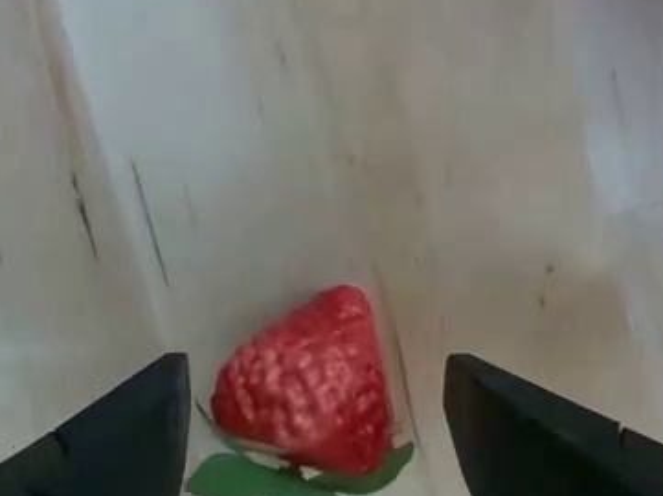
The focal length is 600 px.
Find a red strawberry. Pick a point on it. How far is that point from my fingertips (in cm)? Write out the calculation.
Where the fingertips would meet: at (335, 377), depth ~ 10.9 cm
Red strawberry: at (302, 392), depth ~ 9.5 cm
Ahead = object depth - fingertip depth = 9.5 - 10.9 = -1.4 cm
Right of the fingertips ~ -0.7 cm
Down from the fingertips ~ 0.0 cm
Straight-line distance = sqrt(ahead**2 + right**2 + down**2) = sqrt((-1.4)**2 + (-0.7)**2 + 0.0**2) = 1.6 cm
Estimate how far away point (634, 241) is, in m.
0.113
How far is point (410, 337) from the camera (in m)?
0.117
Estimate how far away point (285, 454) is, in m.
0.097
